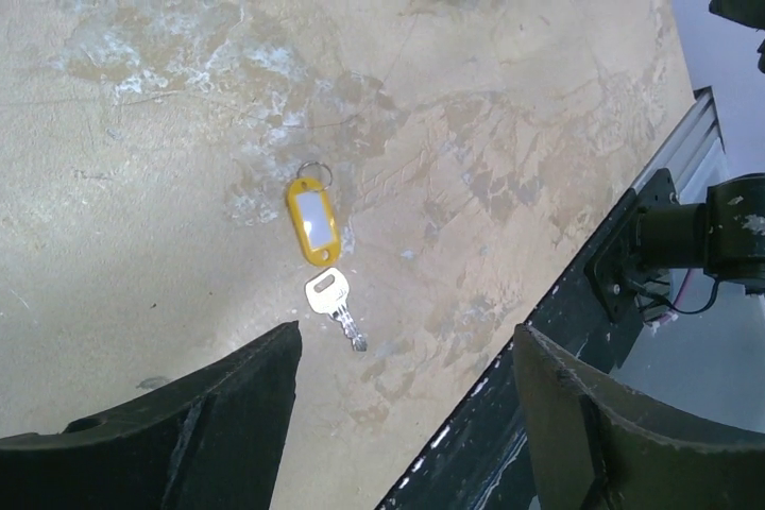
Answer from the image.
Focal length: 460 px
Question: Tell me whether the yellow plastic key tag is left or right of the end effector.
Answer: left

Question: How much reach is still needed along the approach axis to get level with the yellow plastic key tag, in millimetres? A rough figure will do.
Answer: 101

